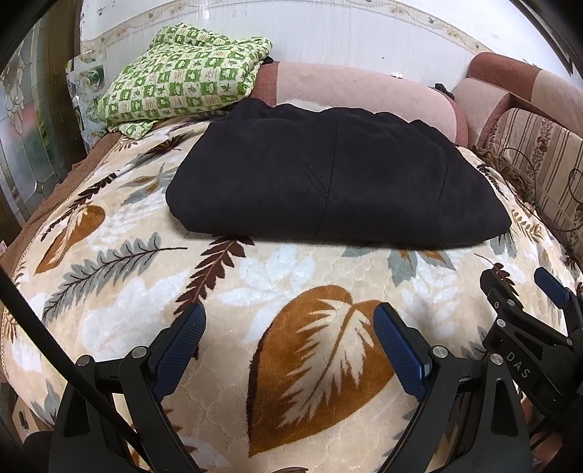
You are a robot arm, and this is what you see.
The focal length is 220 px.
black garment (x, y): (335, 178)
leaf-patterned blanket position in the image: (255, 284)
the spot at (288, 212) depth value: 8.5 inches
